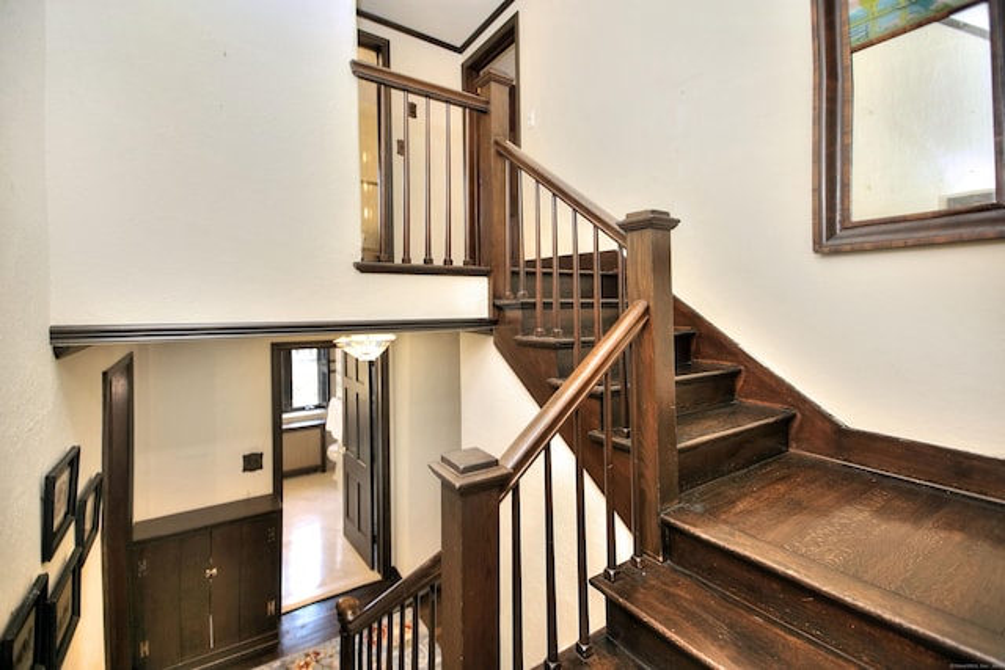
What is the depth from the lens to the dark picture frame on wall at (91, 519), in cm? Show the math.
Opposite edges: (91, 476), (84, 564)
True size across the line of sight ≈ 37.2 cm
Apparent size = √((91 − 84)² + (564 − 476)²) = 88 px
Focal length ≈ 460 px
Distance = focal length × true size / apparent size = 460 × 37.2 / 88 = 194.5 cm
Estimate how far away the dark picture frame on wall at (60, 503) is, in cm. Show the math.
Opposite edges: (61, 455), (52, 557)
True size across the line of sight ≈ 33.1 cm
Apparent size = √((61 − 52)² + (557 − 455)²) = 102 px
Distance = focal length × true size / apparent size = 460 × 33.1 / 102 = 149.3 cm
